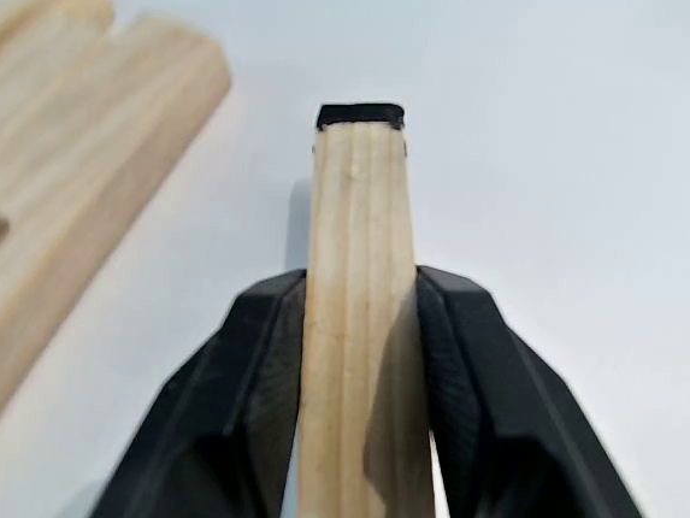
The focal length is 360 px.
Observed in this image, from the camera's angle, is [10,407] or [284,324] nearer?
[284,324]

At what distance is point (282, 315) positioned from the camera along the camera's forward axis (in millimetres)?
72

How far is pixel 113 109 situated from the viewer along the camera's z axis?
125 mm

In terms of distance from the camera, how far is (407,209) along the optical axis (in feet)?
0.341

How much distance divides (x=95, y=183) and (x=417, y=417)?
111 millimetres

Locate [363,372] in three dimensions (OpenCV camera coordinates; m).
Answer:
(0.004, 0.025, 0.080)

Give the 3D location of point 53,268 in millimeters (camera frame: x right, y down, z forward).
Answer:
(-80, 3, 102)

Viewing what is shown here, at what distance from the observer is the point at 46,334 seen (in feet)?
0.351

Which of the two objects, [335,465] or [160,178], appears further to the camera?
[160,178]

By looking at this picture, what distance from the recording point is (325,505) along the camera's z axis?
0.227ft

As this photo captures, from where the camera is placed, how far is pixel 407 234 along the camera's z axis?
9.9cm

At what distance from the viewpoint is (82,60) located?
134 millimetres

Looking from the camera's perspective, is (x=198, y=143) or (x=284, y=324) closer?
(x=284, y=324)

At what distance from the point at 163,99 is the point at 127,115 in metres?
0.013

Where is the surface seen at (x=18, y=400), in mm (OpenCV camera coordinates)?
(-91, 40, 102)

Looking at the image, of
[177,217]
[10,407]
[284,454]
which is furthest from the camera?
[177,217]

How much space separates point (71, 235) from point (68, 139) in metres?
0.035

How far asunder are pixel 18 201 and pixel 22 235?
0.040 ft

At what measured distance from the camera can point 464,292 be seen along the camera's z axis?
75mm

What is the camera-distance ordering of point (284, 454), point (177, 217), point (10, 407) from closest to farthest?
point (284, 454)
point (10, 407)
point (177, 217)

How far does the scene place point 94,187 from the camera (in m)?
0.110

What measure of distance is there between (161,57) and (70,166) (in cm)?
5.5
